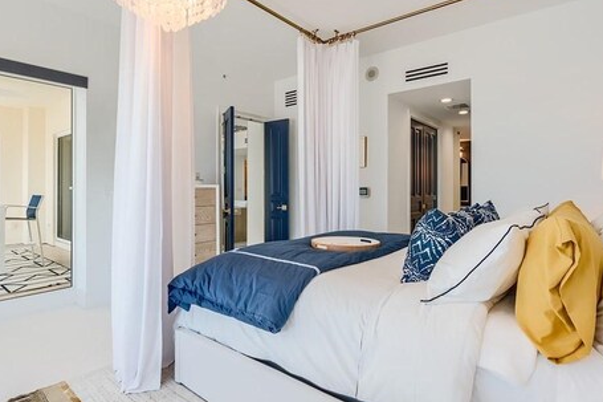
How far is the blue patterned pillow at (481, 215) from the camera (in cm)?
211.1
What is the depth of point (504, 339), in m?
1.067
